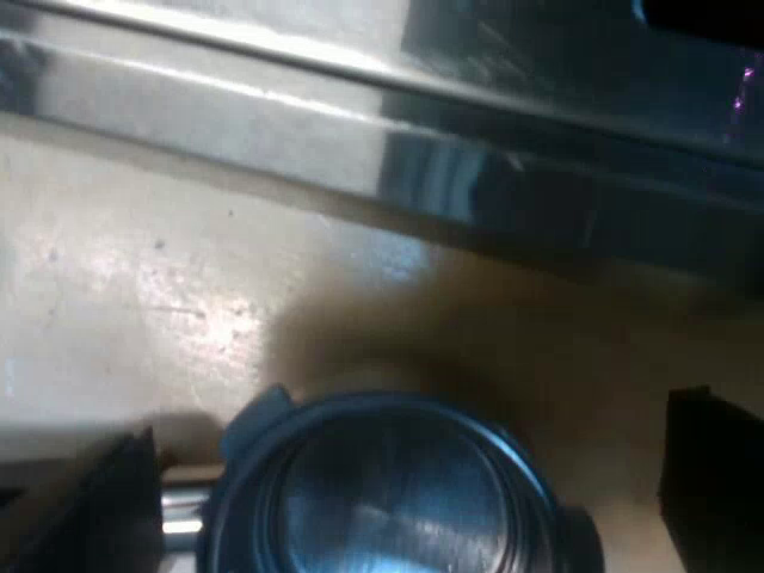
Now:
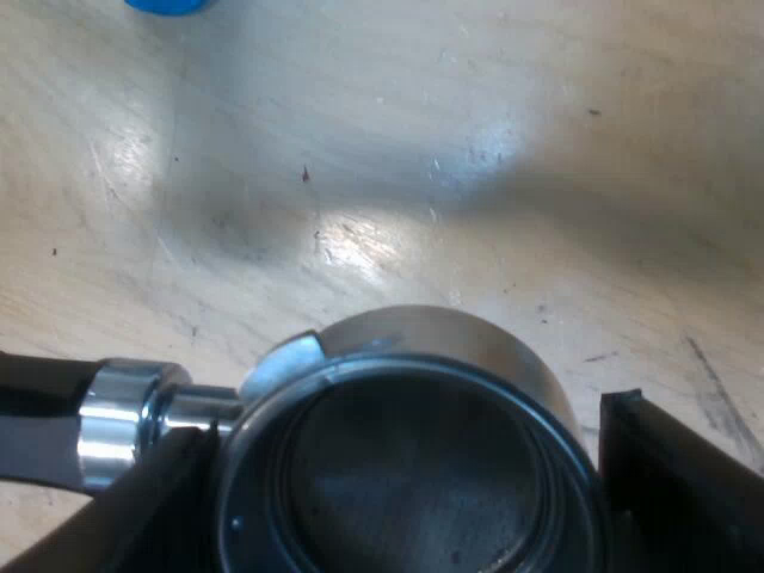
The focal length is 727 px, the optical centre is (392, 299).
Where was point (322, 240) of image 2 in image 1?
out of view
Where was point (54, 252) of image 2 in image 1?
out of view
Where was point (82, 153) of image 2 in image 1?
out of view
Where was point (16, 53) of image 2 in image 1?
out of view
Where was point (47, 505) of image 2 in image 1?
out of view
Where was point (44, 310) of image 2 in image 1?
out of view
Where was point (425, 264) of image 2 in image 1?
out of view
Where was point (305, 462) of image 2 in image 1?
moved
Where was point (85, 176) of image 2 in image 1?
out of view
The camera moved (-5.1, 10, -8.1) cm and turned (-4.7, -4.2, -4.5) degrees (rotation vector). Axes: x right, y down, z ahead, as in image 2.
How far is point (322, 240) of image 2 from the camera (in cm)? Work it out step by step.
Match in image 1: out of view, so can't triangulate
Depth ≈ 27.4 cm
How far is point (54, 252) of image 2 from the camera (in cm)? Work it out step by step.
Match in image 1: out of view, so can't triangulate
Depth ≈ 30.6 cm
